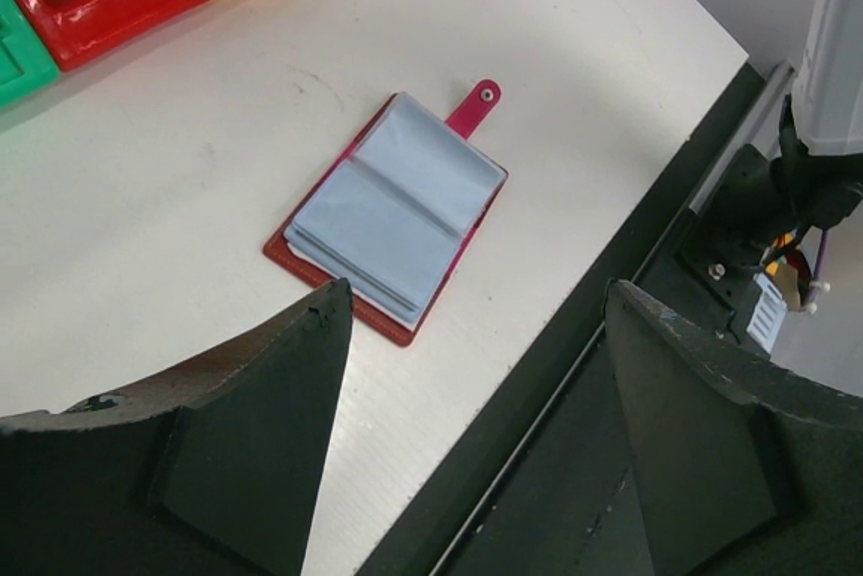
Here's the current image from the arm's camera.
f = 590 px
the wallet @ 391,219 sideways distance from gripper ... 0.057 metres left
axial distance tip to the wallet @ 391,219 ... 0.159 metres
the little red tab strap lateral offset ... 0.003 metres right
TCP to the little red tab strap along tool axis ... 0.280 metres
